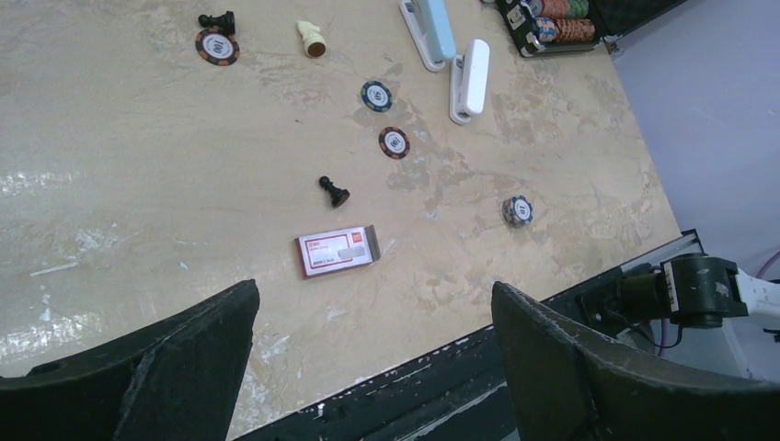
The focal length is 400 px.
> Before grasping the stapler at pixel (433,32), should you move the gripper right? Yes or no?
Yes.
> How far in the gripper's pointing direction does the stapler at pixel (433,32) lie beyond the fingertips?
About 42.5 cm.
